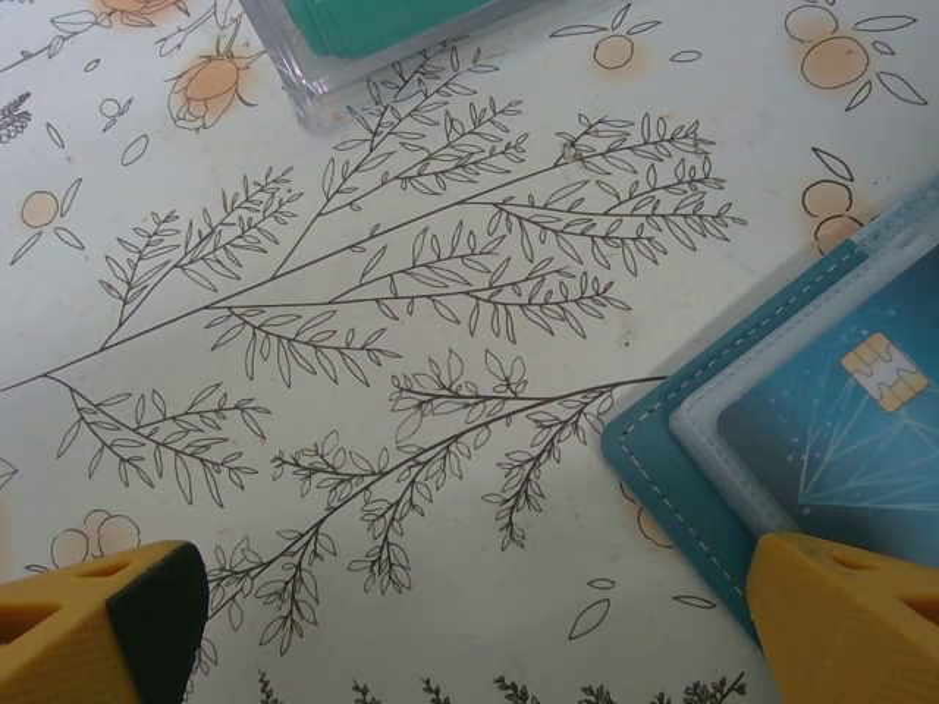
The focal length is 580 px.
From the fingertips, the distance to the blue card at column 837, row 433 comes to 6 cm.
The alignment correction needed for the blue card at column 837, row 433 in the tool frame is 6 cm to the right and 2 cm up.
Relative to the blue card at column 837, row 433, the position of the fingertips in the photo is lower.
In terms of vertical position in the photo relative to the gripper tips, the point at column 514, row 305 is further up.
